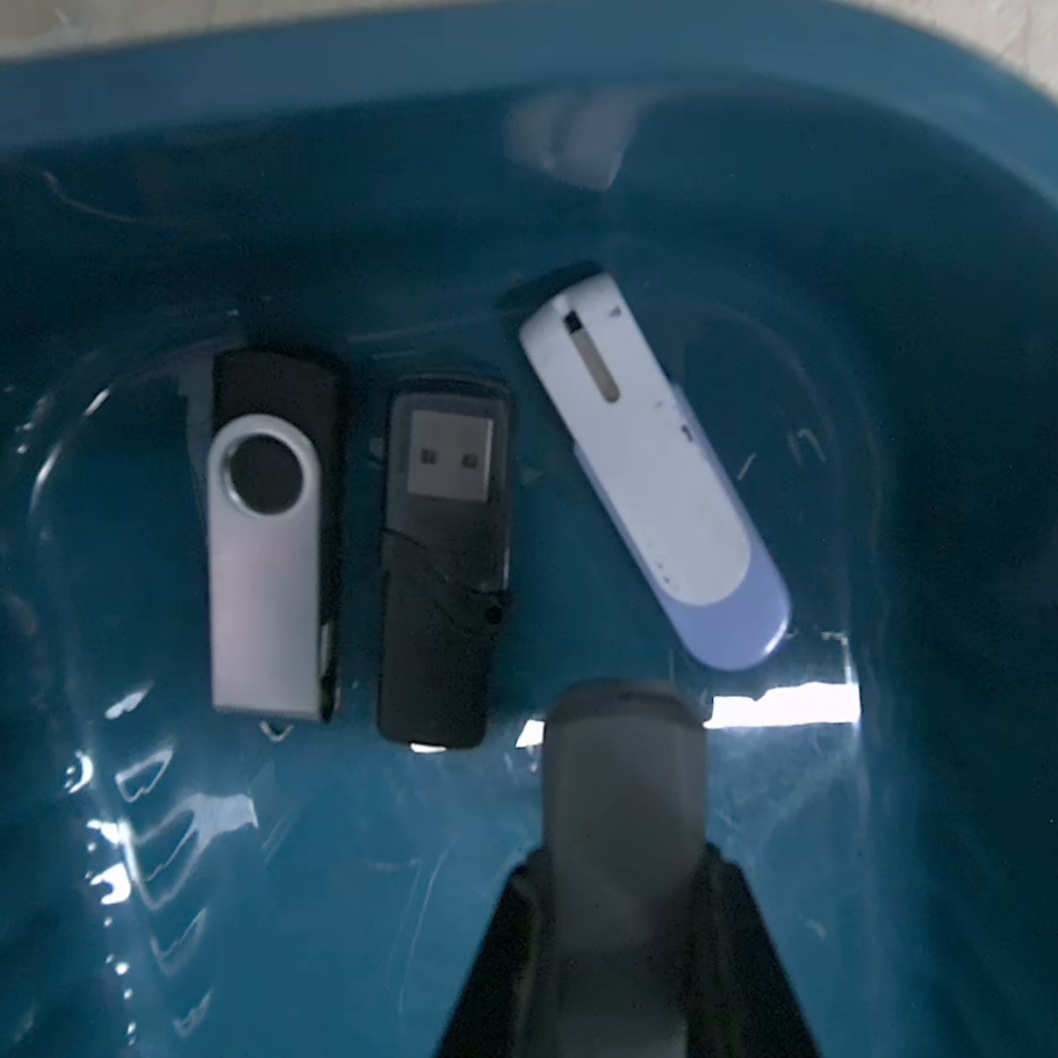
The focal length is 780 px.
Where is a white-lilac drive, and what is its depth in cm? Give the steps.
Position in the image: (655, 482)
Opposite edges: (560, 294), (758, 664)
Size in pixels = √((758 − 560)² + (664 − 294)²) = 420 px
Physical size ≈ 5.8 cm
Distance from the camera = focal length × physical size / size in pixels = 780 × 5.8 / 420 = 10.8 cm
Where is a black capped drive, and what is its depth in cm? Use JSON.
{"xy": [444, 569], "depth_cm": 11.3}
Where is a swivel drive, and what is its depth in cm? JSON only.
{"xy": [274, 556], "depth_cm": 11.3}
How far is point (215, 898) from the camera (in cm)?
13.2
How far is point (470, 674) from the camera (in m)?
0.115
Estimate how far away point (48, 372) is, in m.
0.110
